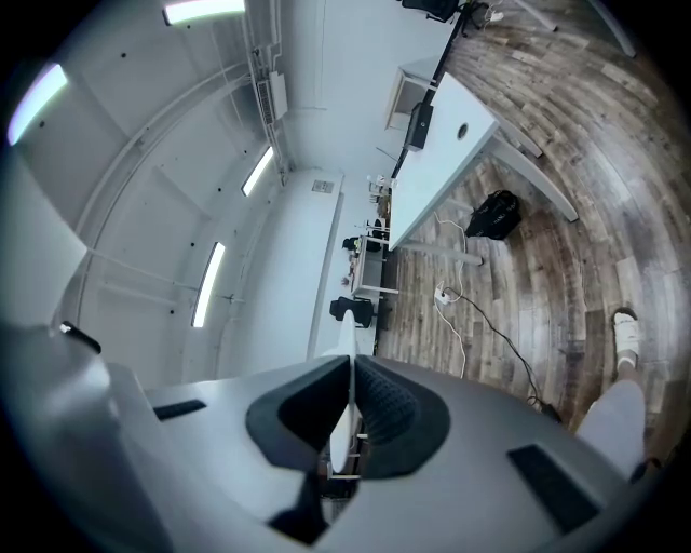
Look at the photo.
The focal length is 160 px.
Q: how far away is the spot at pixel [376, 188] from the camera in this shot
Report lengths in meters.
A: Approx. 4.067 m
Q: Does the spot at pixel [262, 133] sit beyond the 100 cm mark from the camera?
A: Yes
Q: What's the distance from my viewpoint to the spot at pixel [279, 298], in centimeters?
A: Approx. 317.5 cm
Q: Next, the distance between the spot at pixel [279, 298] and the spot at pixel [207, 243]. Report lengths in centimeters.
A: Approx. 167.7 cm
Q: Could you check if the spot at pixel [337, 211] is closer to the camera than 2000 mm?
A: No
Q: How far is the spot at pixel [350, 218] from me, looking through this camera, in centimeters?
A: Approx. 395.0 cm
